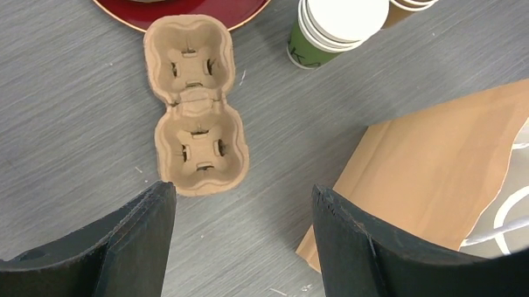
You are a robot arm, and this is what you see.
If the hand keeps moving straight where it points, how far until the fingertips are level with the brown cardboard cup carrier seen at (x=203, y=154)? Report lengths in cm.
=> Approx. 18.9 cm.
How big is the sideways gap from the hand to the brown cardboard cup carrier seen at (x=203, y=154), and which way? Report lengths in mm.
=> Probably 54 mm to the left.
